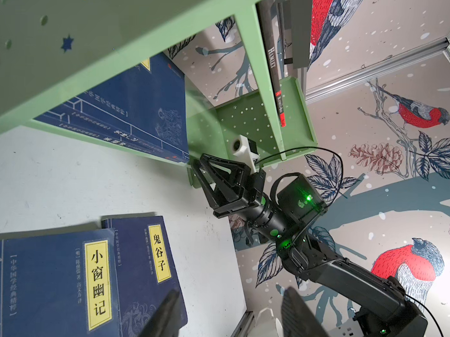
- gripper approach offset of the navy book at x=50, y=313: 8 cm
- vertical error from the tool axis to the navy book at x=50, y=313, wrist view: down 13 cm
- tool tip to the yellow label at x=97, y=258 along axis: 15 cm
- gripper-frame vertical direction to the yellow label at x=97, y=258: down
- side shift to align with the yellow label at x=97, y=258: left 17 cm
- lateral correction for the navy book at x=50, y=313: left 18 cm
